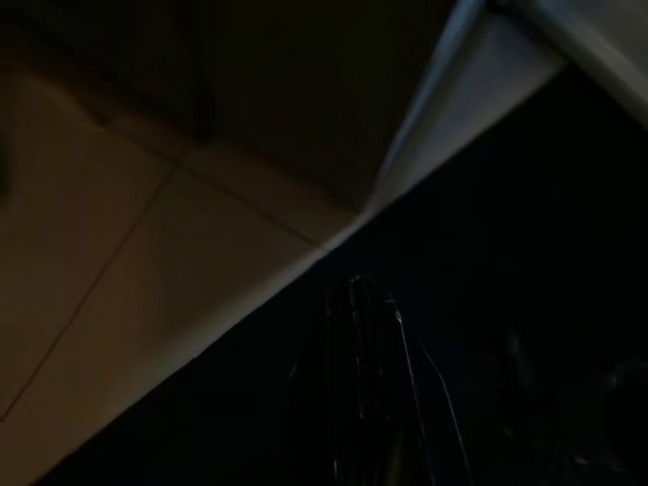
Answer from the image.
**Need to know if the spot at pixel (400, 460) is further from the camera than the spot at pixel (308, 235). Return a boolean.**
false

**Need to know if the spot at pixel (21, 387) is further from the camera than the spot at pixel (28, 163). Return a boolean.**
false

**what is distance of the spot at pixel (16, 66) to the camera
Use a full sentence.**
The range from the camera to the spot at pixel (16, 66) is 0.79 m.

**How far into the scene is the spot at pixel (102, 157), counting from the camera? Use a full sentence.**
The spot at pixel (102, 157) appears at a camera distance of 0.77 m.

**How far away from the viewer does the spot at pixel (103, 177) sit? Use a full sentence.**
The spot at pixel (103, 177) lies at roughly 0.76 m from the camera.

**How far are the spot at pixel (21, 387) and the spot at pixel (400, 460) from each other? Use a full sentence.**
Going straight from the spot at pixel (21, 387) to the spot at pixel (400, 460) covers 0.79 m.

